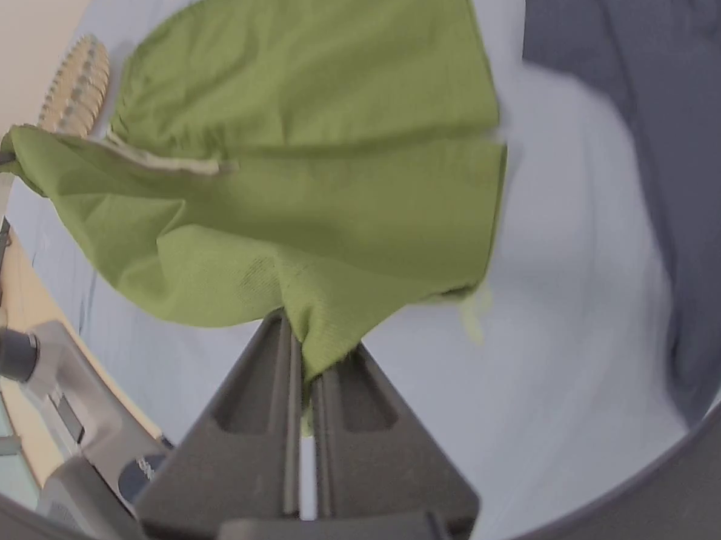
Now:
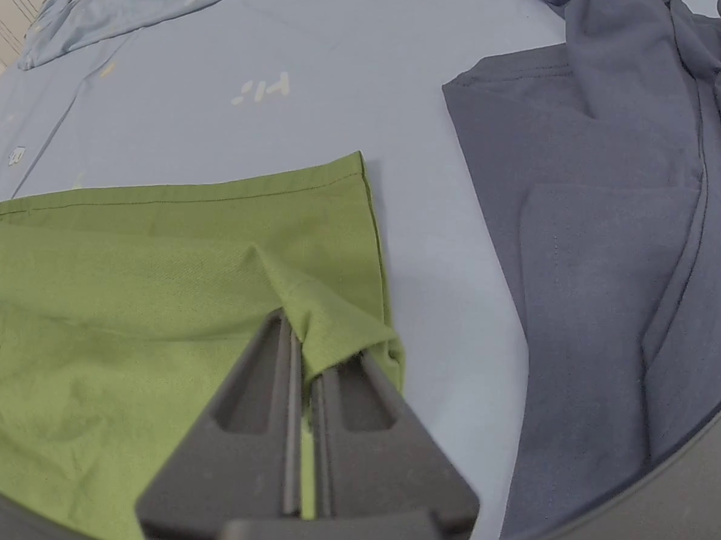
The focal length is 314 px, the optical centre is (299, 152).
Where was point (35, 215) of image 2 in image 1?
[217, 1]
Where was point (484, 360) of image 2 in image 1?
out of view
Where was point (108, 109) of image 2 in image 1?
out of view
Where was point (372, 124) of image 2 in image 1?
out of view
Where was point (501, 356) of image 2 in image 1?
out of view
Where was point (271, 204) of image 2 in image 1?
out of view
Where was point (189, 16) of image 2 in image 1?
out of view
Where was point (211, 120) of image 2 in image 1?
out of view
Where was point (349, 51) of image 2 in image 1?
out of view
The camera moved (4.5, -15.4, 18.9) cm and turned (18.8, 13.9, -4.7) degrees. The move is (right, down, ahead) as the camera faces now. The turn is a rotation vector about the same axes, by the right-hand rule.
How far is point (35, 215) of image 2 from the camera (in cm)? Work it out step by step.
Same point in image 1: (217, 1)
Lens distortion: too large to triangulate
Estimated depth: about 24.6 cm
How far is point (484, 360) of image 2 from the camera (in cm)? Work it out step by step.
Same point in image 1: out of view, so can't triangulate
Estimated depth: about 10.4 cm
